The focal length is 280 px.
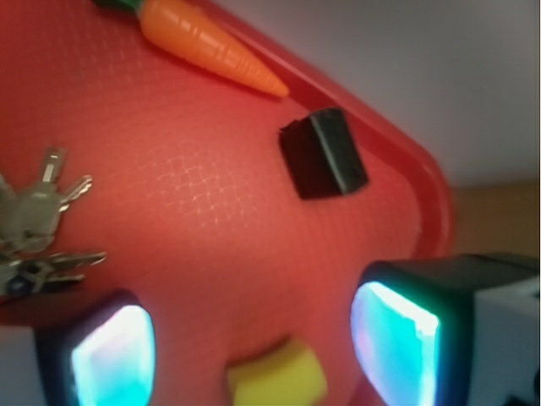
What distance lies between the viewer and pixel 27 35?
14.3cm

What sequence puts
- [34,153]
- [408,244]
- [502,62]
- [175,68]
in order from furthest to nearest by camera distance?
[408,244] → [175,68] → [34,153] → [502,62]

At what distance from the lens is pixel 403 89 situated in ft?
0.531

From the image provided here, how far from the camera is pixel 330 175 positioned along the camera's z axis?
0.146m

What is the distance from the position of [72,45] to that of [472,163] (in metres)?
0.264

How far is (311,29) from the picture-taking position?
0.501ft

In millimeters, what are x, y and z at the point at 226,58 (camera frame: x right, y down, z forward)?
(-17, -84, 155)

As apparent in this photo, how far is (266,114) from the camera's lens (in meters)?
0.179

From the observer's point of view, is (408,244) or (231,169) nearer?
(231,169)

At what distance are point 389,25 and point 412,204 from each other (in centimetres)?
12.6

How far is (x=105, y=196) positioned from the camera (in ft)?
0.496

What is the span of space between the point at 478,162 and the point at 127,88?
8.98 inches

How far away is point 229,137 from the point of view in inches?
6.75

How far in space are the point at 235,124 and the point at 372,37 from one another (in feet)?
0.295

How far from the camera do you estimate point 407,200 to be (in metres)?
0.205

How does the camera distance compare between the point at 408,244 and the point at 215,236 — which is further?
the point at 408,244

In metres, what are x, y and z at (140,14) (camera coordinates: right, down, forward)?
(-0.063, -0.105, 0.144)

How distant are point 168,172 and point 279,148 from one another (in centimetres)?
7.0

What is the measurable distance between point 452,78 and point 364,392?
7.96 inches

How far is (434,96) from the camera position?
0.155 meters

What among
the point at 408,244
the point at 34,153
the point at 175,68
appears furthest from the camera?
the point at 408,244

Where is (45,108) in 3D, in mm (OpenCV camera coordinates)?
(-117, -54, 145)
